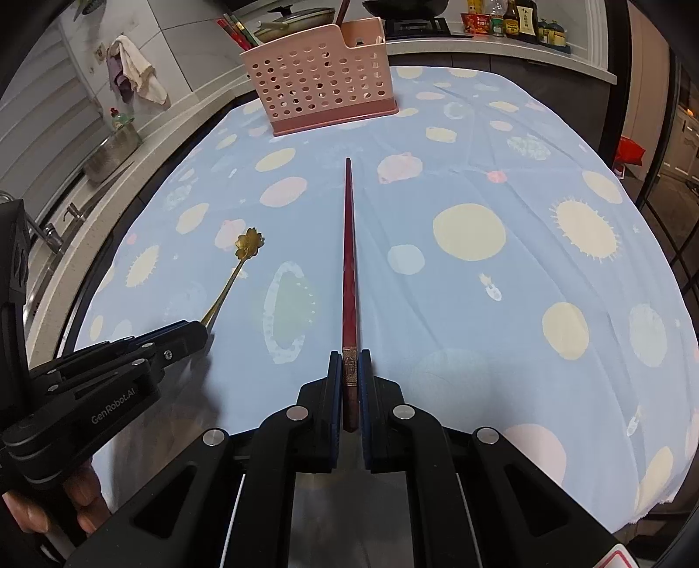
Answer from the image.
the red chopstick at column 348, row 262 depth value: 16.4 cm
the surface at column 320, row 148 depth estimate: 27.7 cm
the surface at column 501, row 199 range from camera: 17.9 cm
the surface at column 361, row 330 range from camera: 14.9 cm
